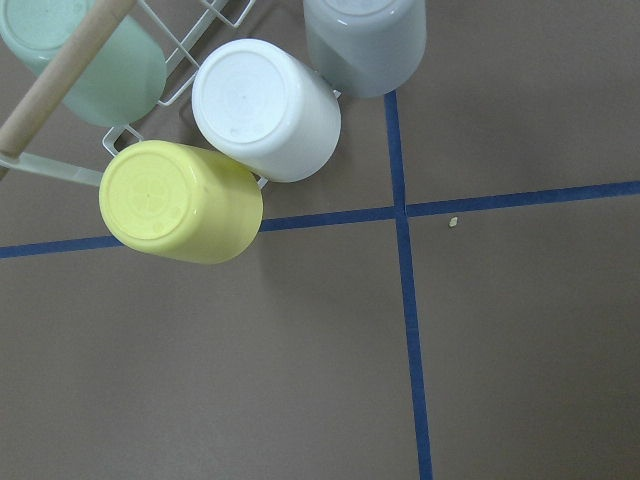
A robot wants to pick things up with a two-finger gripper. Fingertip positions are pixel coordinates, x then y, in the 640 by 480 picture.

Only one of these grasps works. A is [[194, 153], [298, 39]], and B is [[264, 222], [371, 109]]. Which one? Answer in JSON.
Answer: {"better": "A", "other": "slips"}

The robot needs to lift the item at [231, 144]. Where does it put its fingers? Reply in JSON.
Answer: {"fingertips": [[214, 170], [322, 56]]}

